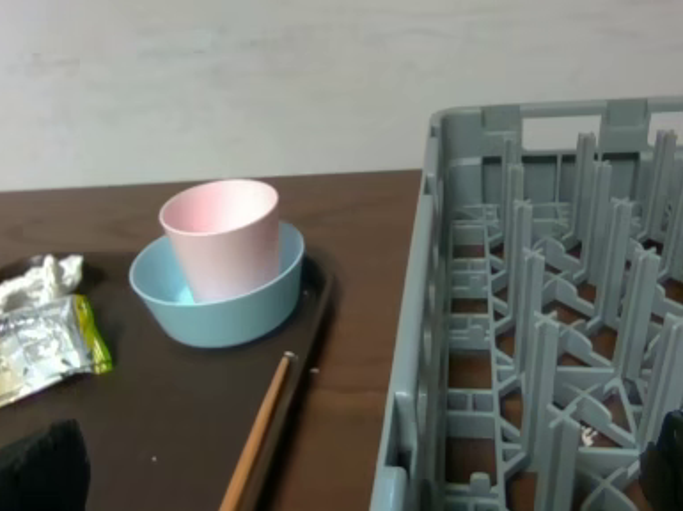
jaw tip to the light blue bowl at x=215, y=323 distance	280 millimetres
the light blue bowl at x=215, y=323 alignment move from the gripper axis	left 91 millimetres; down 116 millimetres
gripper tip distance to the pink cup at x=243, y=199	311 millimetres
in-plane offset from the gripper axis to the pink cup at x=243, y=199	left 79 millimetres; down 55 millimetres
